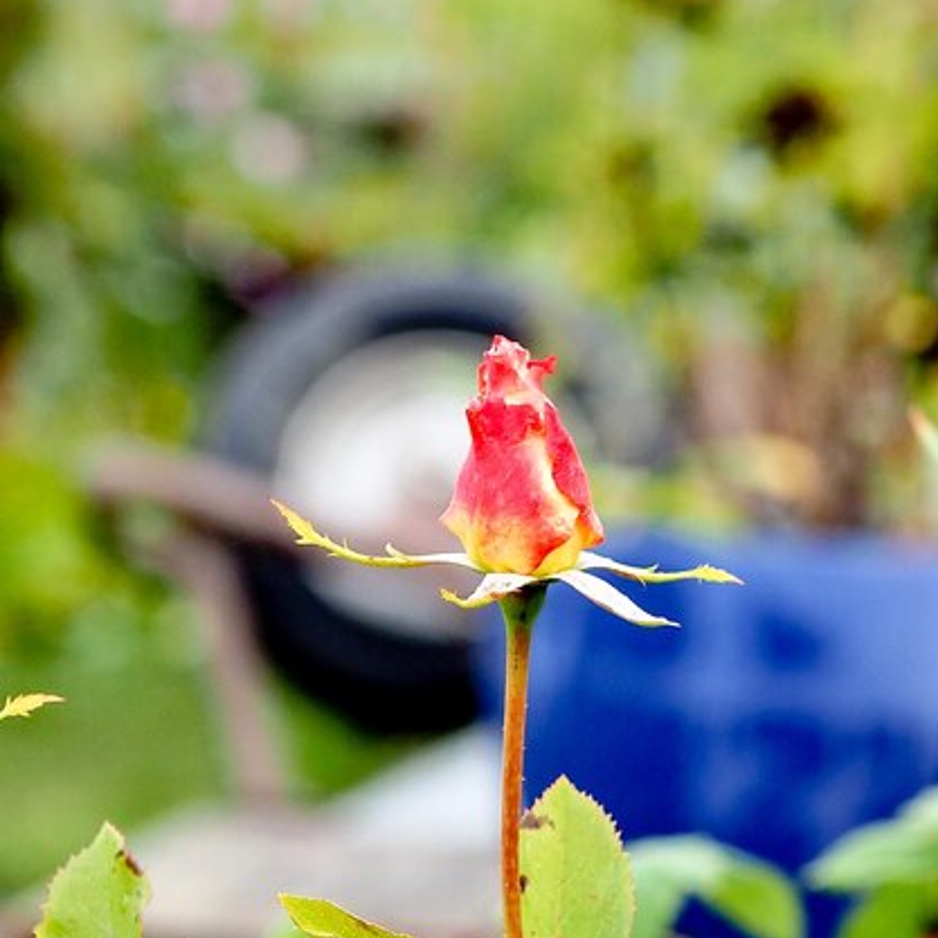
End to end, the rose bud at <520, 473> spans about 4.1 centimetres.
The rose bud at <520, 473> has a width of 2.2 centimetres.
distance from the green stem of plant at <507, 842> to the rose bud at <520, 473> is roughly 6.3 centimetres
